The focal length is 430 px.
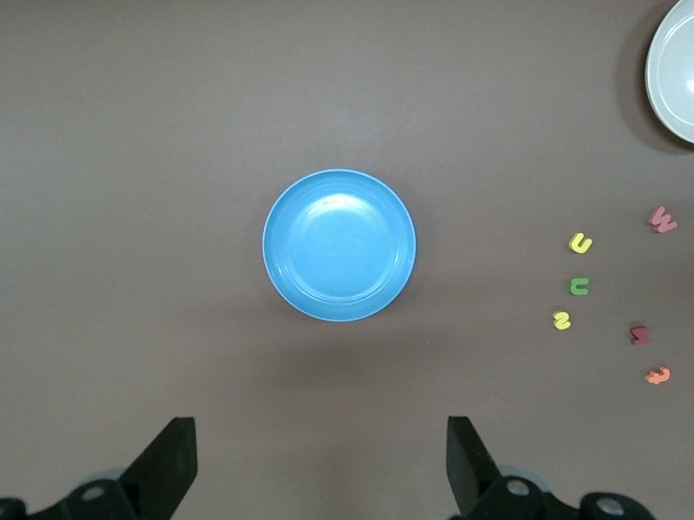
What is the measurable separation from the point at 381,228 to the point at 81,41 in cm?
44.6

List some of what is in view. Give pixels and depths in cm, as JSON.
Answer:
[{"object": "blue plate", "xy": [338, 245], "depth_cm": 56.9}, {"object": "beige plate", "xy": [676, 74], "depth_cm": 53.3}]

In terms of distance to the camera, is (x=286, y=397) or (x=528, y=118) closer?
(x=528, y=118)

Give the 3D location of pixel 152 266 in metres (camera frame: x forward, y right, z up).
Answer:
(0.577, -0.264, -0.009)

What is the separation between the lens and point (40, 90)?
546mm

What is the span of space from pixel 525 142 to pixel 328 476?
54.3 centimetres

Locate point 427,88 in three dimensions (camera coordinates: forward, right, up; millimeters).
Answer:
(545, 103, 219)

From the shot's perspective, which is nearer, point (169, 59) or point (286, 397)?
point (169, 59)

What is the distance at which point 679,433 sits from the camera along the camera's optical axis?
0.611 meters

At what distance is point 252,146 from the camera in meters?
0.555

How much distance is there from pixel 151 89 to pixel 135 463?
1.784 ft

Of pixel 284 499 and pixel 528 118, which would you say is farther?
pixel 284 499

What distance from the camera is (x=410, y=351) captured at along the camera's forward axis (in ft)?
1.946

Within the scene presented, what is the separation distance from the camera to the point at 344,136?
1.817 feet

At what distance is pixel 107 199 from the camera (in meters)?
0.565

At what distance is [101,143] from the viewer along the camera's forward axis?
0.555 meters

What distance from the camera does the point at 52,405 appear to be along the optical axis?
606 millimetres

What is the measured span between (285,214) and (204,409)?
0.996 feet
